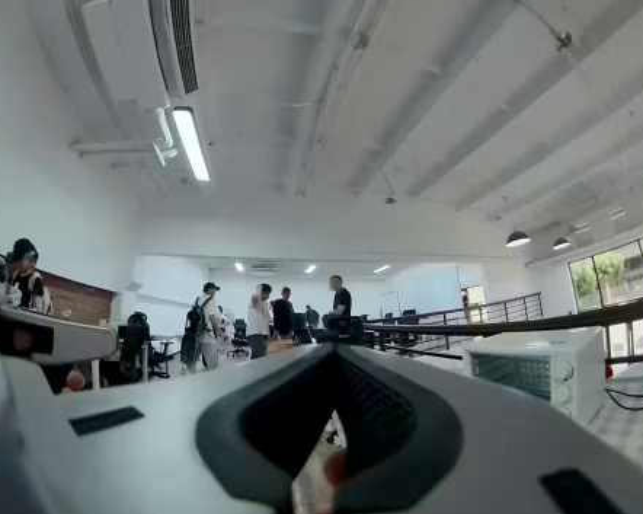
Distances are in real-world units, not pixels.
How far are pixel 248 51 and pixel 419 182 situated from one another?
3.860 meters

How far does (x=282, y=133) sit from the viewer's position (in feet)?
8.746

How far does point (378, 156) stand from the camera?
10.872ft

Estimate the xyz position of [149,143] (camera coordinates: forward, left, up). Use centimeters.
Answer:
(182.1, 184.2, 114.5)

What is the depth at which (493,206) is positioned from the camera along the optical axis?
15.029 ft

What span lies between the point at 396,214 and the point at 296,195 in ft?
7.181

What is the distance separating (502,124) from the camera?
2317 mm

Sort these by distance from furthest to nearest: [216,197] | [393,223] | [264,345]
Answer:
[393,223] → [216,197] → [264,345]

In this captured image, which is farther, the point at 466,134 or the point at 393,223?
the point at 393,223

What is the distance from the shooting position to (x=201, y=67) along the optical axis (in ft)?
5.369

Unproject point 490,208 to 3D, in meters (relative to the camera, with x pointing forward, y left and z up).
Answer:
(4.696, -4.430, 1.201)

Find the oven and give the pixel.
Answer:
(544, 366)

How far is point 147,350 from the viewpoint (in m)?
2.821

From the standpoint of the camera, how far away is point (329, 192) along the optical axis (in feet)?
14.065

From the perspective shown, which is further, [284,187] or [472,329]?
[284,187]

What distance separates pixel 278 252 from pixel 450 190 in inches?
155.55

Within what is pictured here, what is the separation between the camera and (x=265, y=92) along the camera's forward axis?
2.042 m

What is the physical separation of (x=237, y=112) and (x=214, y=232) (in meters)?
2.135
